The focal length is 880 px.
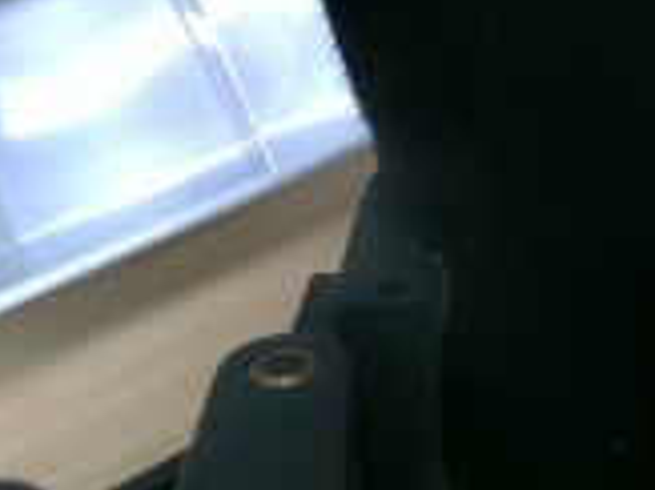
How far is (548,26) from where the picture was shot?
2.80 inches

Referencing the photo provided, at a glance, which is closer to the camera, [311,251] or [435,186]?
[435,186]

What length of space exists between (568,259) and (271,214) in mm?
166

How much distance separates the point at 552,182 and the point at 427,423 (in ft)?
0.081

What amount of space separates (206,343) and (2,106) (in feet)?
0.260

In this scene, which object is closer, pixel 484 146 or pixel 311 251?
pixel 484 146

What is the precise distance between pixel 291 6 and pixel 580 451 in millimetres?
178

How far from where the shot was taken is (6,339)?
0.236m

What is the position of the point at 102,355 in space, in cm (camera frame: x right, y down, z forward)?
(-5.7, 2.8, 23.9)

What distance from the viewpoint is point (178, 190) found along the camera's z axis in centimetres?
23.4

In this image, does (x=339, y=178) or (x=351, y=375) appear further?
(x=339, y=178)

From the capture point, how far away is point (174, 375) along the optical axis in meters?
0.242

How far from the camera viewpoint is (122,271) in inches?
9.40

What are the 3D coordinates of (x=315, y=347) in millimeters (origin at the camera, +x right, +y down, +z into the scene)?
(-1, 9, 76)

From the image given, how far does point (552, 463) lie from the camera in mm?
89

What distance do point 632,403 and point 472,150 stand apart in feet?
0.102

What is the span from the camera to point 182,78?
0.767 ft

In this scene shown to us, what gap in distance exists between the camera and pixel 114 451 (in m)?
0.241

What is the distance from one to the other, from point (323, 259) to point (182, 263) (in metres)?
0.037

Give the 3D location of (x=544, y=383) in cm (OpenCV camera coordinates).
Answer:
(2.2, 1.4, 8.6)

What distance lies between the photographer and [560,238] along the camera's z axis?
0.267 ft
